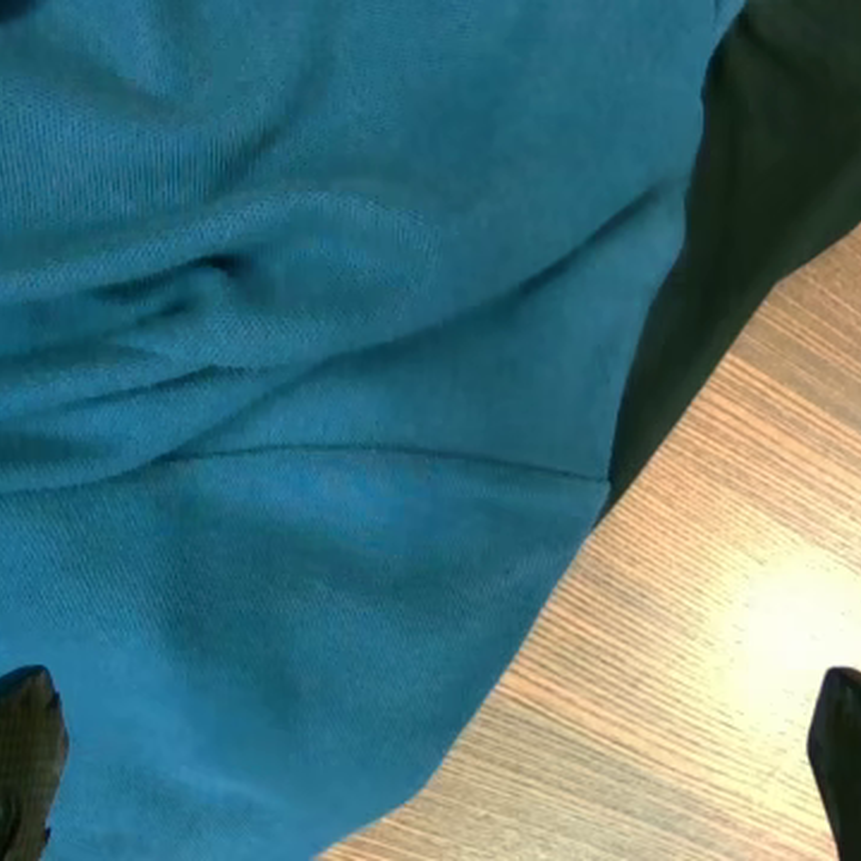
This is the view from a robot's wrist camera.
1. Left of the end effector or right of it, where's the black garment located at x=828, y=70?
right
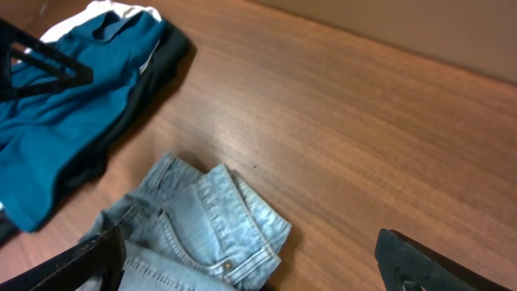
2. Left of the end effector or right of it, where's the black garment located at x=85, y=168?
left
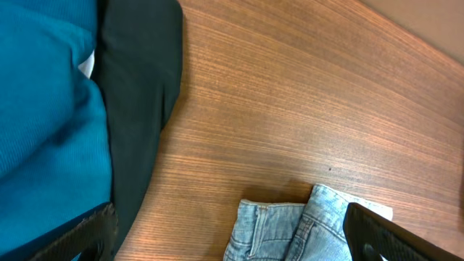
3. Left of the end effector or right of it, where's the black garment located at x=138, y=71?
left
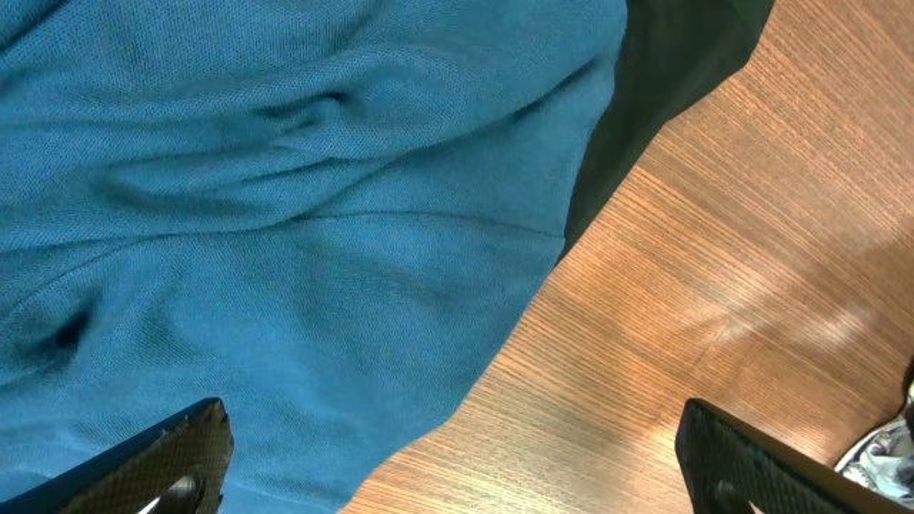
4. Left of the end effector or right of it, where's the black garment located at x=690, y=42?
right
